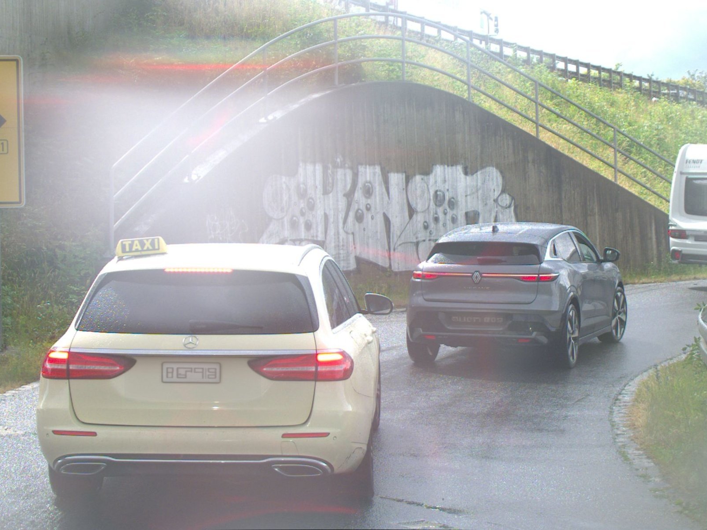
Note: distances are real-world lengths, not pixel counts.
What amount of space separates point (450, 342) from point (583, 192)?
14.7 meters

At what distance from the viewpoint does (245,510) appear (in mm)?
8012

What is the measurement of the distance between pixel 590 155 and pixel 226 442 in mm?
27598

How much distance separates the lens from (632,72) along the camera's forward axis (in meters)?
63.1

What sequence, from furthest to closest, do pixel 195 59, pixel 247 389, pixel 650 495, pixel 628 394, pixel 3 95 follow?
pixel 195 59 > pixel 3 95 > pixel 628 394 > pixel 650 495 > pixel 247 389

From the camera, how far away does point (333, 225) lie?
82.8 feet

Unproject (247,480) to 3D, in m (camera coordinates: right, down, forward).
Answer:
(-0.53, 1.07, 7.55)

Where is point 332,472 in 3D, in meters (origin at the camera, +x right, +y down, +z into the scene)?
(-0.10, 1.03, 7.56)

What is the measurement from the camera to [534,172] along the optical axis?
95.3 feet

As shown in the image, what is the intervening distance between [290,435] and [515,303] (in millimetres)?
8153

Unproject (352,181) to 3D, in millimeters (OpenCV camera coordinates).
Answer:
(-19, -1401, 25671)

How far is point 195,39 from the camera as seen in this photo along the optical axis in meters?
26.4

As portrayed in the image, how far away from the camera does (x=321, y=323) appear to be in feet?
25.3

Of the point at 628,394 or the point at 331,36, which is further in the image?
the point at 331,36

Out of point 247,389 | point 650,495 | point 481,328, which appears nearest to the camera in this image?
point 247,389

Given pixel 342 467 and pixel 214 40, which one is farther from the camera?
pixel 214 40

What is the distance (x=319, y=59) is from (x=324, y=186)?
9.32 ft

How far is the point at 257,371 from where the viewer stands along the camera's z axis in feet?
25.1

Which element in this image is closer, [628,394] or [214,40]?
[628,394]

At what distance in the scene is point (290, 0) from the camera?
3095cm

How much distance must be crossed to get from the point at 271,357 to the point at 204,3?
22.2 metres

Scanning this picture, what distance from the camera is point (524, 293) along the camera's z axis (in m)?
15.5

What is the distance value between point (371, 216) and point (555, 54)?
3082 centimetres
